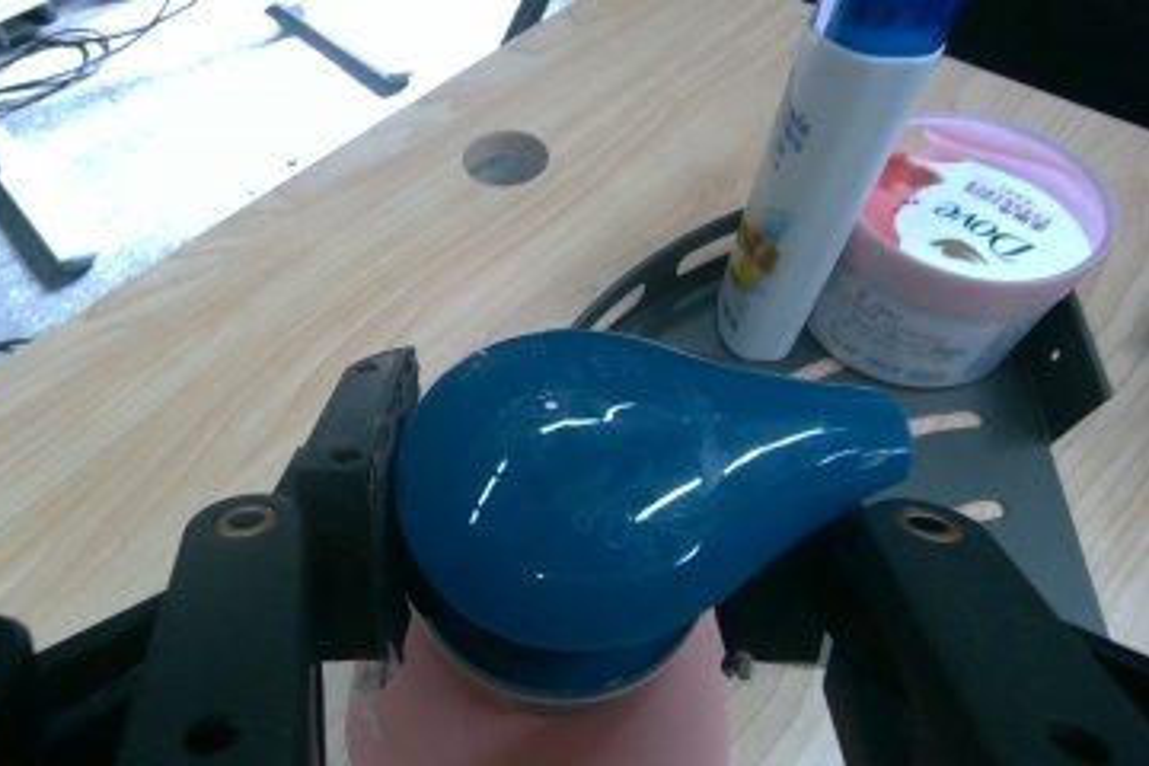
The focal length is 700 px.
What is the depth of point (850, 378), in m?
0.306
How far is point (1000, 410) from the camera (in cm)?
29.1
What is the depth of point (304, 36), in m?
1.587
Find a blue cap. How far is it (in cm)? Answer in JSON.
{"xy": [872, 33], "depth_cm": 19.0}
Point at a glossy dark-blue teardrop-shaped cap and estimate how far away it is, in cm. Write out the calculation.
Location: (620, 467)
Edge pixels: (401, 453), (797, 540)
Span in pixels = √((797 - 401)² + (540 - 453)²) = 405 px
Physical span ≈ 4.5 cm
Distance = focal length · physical span / span in pixels = 700 · 4.5 / 405 = 7.8 cm
